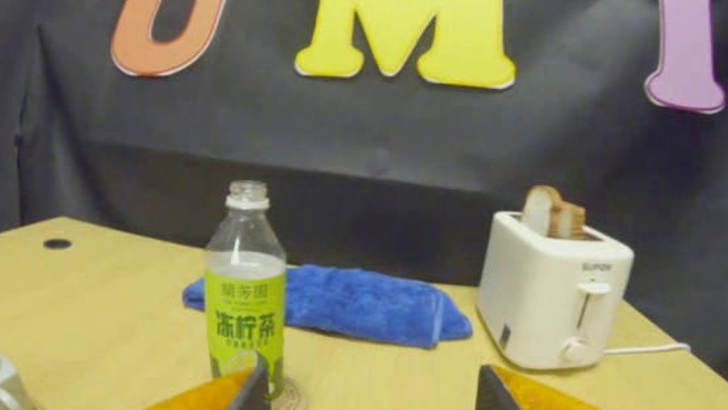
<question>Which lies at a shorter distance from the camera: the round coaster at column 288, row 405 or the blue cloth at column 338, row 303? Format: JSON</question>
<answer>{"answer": "round coaster"}</answer>
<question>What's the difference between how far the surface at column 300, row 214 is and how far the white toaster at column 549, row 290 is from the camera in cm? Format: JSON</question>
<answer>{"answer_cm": 31.4}</answer>
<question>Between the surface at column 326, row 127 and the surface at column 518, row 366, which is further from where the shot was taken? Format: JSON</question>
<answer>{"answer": "surface at column 326, row 127"}</answer>
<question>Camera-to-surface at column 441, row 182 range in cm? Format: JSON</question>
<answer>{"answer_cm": 63.0}</answer>
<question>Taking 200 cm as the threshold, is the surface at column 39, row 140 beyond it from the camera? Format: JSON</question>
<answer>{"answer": false}</answer>
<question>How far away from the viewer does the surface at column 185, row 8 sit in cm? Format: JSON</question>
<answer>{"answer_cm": 71.9}</answer>
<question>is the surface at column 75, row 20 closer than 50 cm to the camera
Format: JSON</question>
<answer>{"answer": false}</answer>
